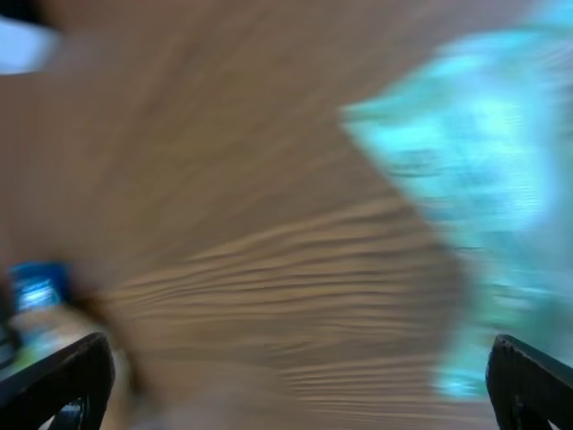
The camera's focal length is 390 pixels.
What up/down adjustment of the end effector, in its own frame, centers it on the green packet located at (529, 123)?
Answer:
4.4 centimetres up
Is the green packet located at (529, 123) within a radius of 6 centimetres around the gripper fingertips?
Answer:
no
